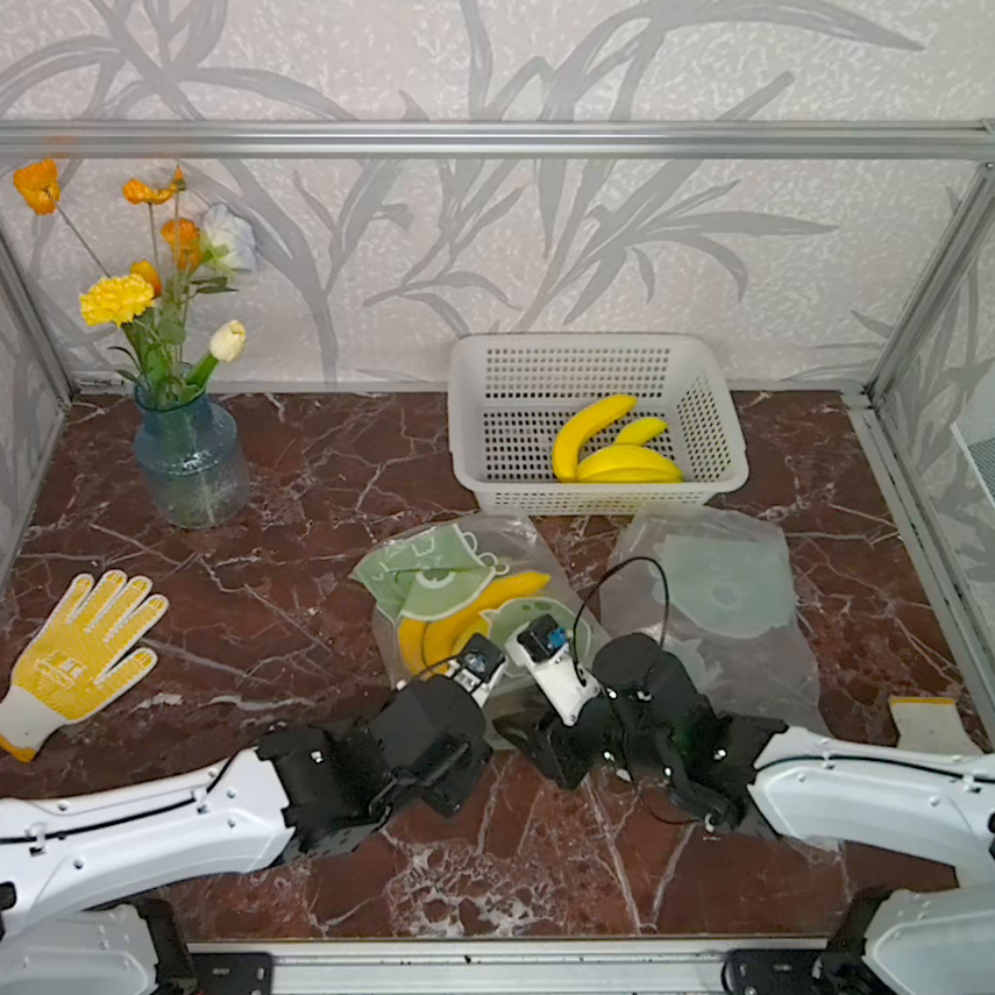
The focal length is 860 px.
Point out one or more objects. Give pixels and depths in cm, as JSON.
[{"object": "yellow work glove", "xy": [85, 655], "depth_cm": 95.9}, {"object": "white plastic basket", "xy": [514, 392], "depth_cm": 120.0}, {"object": "artificial flower bouquet", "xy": [168, 354], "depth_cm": 97.4}, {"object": "blue glass vase", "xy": [193, 462], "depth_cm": 100.3}]
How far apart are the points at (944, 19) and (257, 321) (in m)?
0.870
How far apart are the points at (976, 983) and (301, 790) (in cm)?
45.9
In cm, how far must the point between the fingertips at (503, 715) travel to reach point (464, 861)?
14.2
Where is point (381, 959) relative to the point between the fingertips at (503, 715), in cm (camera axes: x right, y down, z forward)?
-11.7, 20.5, -6.7
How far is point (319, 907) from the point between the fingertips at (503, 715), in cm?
24.7
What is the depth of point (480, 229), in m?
1.086
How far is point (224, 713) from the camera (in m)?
0.925
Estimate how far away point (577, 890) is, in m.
0.812
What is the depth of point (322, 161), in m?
1.009
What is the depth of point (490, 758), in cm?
71.8
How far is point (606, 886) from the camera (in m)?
0.814
